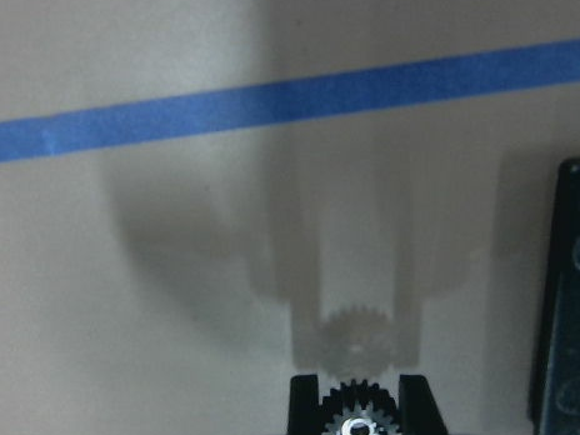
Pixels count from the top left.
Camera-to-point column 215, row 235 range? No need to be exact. 6 inches
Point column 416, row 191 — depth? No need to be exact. 6 inches
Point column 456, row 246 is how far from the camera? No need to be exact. 6 inches
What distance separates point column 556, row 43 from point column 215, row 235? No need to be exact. 4 inches
